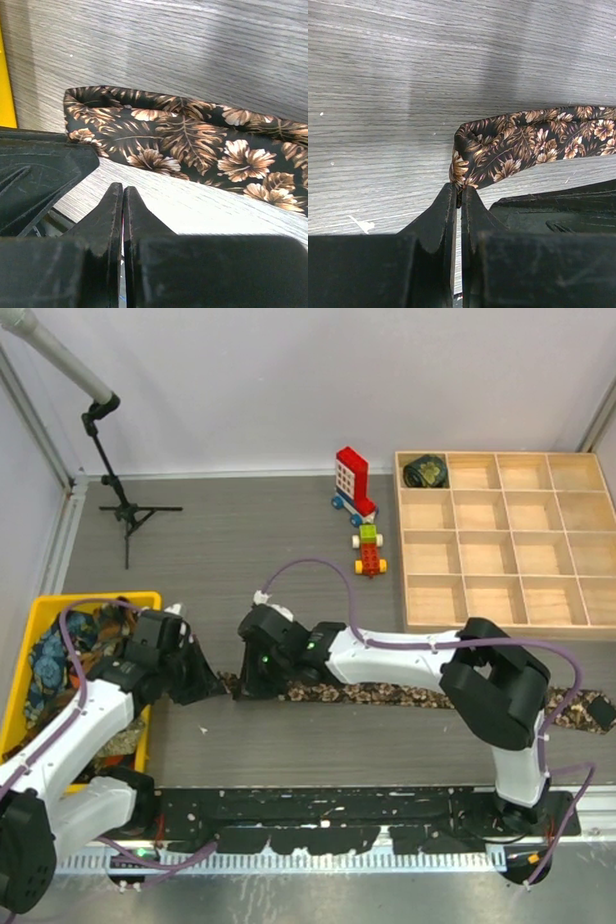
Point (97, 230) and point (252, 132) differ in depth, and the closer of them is point (97, 230).
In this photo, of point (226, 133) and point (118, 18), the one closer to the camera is point (226, 133).
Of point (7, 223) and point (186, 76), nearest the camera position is point (7, 223).
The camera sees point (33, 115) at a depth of 248mm.
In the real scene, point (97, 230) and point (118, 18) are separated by 129mm, point to point.
